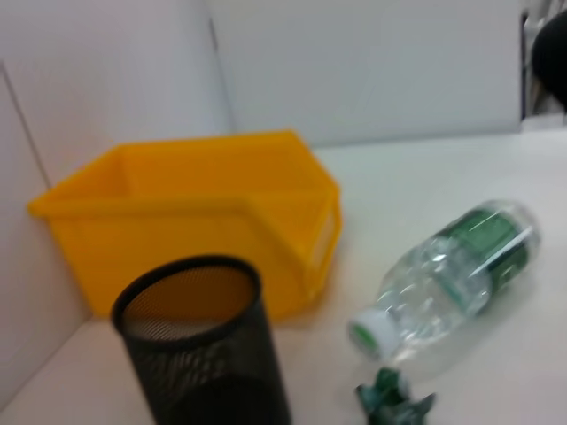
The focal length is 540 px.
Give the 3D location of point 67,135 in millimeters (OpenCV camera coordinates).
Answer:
(-177, -67, 459)

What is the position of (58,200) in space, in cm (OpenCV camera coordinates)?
(-17.3, -1.1, 42.7)

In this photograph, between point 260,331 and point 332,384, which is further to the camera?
point 332,384

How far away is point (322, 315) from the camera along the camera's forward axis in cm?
41.2

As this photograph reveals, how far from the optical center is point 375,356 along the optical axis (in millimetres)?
332

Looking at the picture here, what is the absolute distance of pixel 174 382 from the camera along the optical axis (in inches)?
10.37

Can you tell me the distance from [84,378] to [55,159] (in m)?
0.18

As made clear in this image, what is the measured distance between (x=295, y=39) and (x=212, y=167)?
297mm

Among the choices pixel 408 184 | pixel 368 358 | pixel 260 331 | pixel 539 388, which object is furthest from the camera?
pixel 408 184

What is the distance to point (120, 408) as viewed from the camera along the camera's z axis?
0.36 m

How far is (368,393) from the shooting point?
0.29 meters

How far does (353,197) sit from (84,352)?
12.62 inches

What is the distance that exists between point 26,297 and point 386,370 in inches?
10.65

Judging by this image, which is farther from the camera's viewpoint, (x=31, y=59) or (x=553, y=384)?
(x=31, y=59)

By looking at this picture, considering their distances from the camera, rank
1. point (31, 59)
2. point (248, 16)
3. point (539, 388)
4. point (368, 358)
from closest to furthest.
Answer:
point (539, 388)
point (368, 358)
point (31, 59)
point (248, 16)

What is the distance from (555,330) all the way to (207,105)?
1.647 feet

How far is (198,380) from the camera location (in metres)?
0.26

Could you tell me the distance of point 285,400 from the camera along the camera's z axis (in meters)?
0.31

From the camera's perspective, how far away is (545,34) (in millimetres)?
1023

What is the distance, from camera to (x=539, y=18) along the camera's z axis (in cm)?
185.7

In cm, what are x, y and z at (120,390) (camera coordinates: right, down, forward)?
(-10.8, 12.1, 37.4)

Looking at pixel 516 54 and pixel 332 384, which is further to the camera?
pixel 516 54

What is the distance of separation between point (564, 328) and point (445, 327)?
7.7 centimetres
